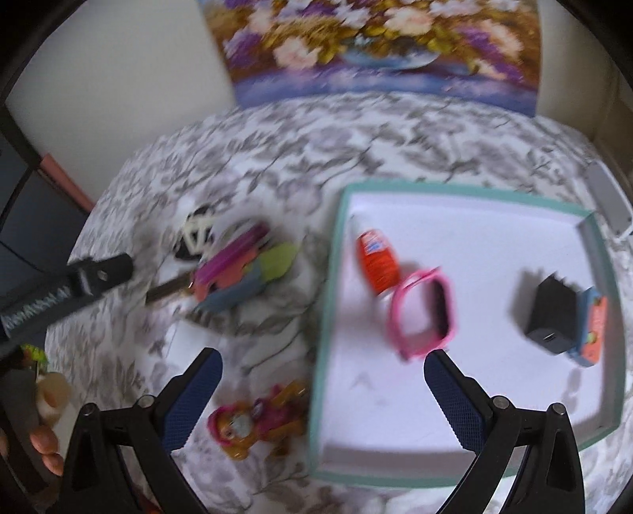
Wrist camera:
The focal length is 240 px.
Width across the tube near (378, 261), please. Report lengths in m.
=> Looks like 0.027 m.
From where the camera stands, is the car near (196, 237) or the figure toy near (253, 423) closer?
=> The figure toy, I think.
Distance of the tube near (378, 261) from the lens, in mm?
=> That's 173 mm.
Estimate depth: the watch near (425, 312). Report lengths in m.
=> Approximately 0.169 m.
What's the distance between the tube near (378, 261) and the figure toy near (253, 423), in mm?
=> It comes to 147 mm.
